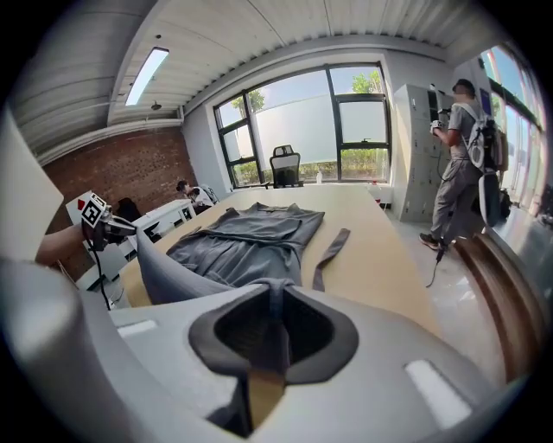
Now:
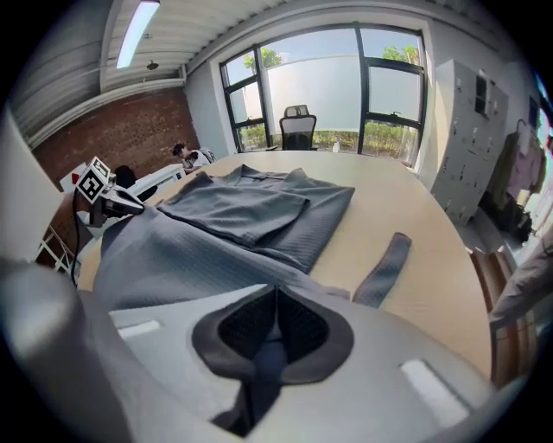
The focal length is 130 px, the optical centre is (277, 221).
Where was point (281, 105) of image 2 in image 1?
[269, 145]
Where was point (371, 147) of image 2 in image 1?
[351, 171]
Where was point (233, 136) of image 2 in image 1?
[228, 173]
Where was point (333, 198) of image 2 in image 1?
[314, 218]
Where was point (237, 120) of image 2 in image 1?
[231, 159]
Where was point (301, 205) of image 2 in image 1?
[298, 223]
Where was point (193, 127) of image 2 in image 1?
[191, 165]
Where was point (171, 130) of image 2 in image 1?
[171, 167]
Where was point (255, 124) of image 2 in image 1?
[247, 161]
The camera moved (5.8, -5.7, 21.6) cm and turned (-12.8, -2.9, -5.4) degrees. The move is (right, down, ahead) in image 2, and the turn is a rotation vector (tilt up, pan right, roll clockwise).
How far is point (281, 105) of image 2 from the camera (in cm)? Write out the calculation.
Same point in image 1: (269, 145)
Lens distortion: too large to triangulate
Estimated depth ≈ 187.0 cm
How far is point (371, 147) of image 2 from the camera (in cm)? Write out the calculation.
Same point in image 1: (351, 171)
Lens distortion: too large to triangulate
Estimated depth ≈ 163.1 cm
